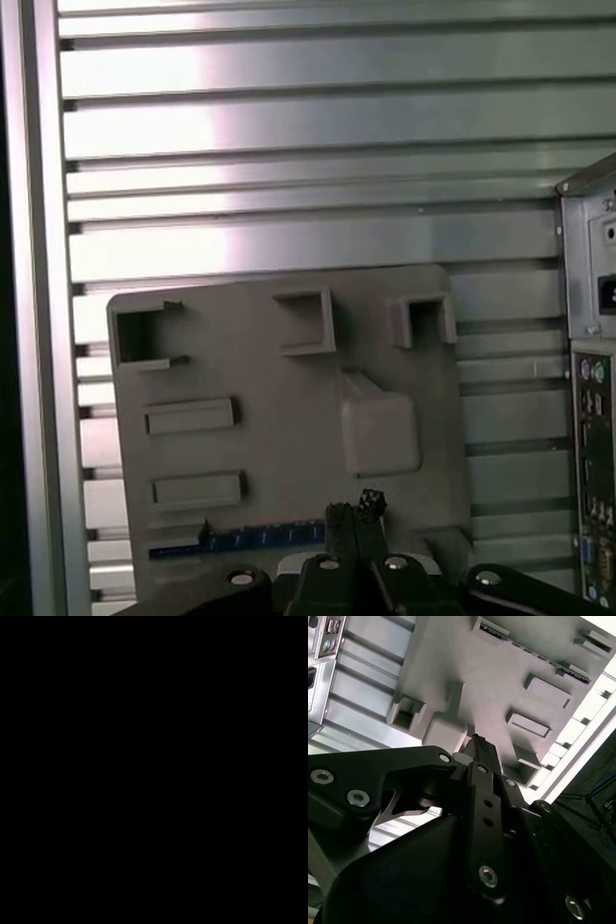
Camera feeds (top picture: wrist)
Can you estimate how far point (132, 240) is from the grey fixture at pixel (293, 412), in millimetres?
152
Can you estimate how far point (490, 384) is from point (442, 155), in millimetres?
153
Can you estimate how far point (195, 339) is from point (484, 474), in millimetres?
206
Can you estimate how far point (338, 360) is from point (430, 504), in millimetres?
110
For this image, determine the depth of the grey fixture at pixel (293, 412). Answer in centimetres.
33.4
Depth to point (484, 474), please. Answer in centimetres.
34.0
